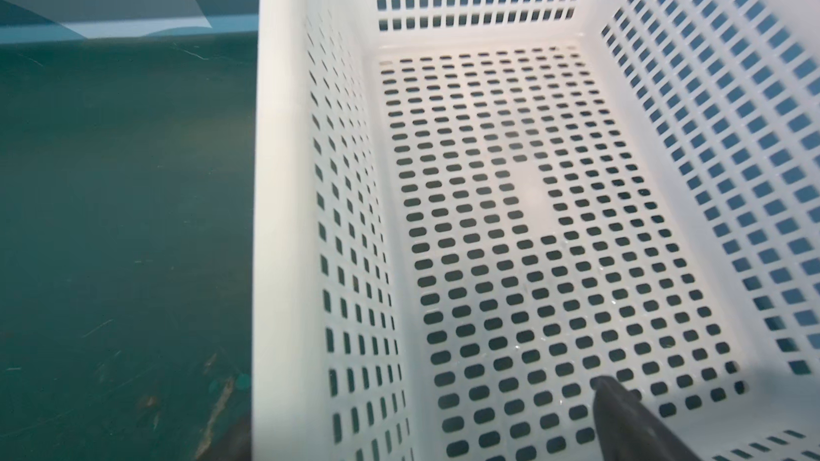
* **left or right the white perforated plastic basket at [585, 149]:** right
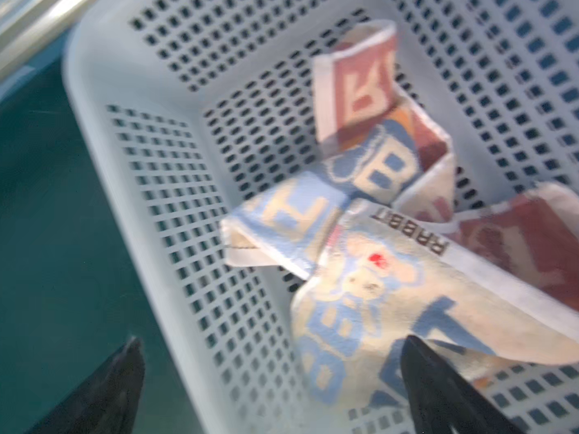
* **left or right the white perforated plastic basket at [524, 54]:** right
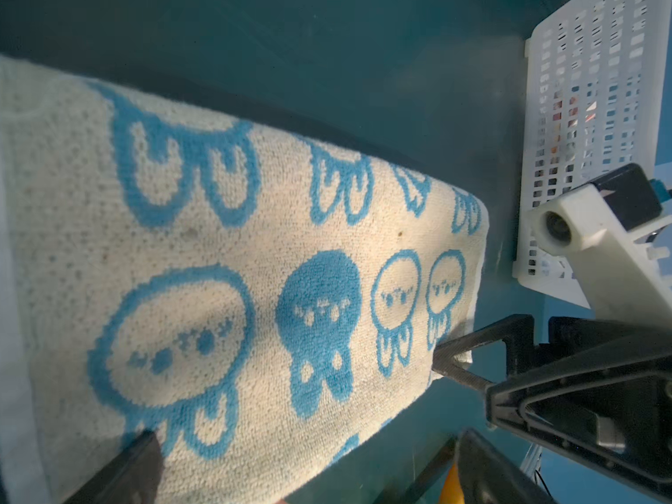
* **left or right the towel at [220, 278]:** left
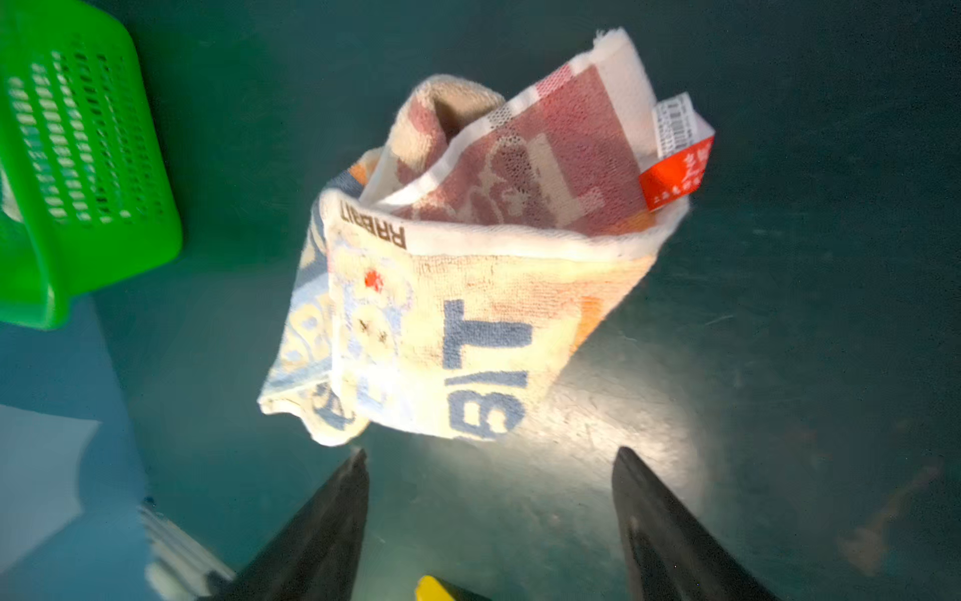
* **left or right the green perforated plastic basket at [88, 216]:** left
